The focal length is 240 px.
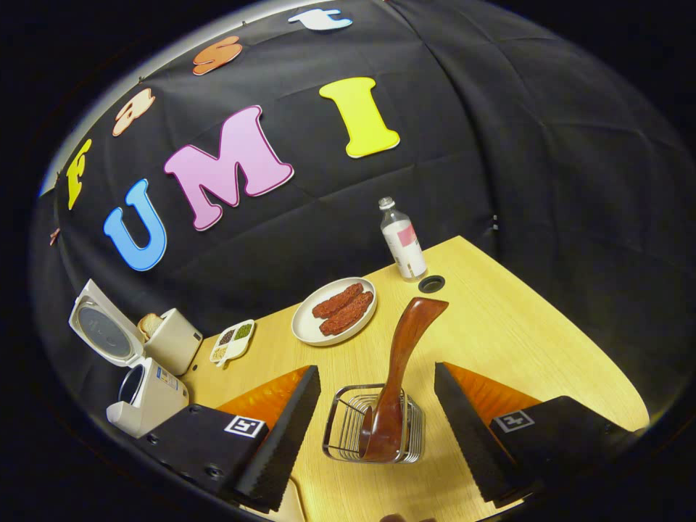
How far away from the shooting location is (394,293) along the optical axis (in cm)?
43.5

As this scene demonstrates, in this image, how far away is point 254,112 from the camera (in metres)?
0.48

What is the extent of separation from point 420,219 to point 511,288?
1.320ft

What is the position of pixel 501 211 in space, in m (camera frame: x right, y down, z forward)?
(0.494, -0.190, 0.622)

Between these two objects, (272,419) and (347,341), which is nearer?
(272,419)

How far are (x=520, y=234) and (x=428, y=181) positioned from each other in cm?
35.2

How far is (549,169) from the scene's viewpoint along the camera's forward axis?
0.38 metres

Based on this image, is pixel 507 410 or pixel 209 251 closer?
pixel 507 410

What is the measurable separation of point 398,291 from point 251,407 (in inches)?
15.12

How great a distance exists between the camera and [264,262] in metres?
0.65

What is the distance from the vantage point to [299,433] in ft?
0.27

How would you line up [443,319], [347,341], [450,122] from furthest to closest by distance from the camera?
[450,122]
[347,341]
[443,319]

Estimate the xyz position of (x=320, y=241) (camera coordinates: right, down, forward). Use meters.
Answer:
(-0.076, -0.062, 0.640)

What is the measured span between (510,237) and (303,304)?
2.220 feet

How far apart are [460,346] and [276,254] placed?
0.54m

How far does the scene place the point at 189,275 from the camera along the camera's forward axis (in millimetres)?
635

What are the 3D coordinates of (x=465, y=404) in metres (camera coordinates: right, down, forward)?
(0.052, 0.075, 0.077)

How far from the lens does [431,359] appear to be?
0.873 feet

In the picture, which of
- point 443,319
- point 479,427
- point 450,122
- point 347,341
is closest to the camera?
point 479,427

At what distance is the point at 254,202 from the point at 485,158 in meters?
0.71

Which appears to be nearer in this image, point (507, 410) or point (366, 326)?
point (507, 410)

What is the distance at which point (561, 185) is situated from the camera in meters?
0.37

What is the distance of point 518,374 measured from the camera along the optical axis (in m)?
0.18
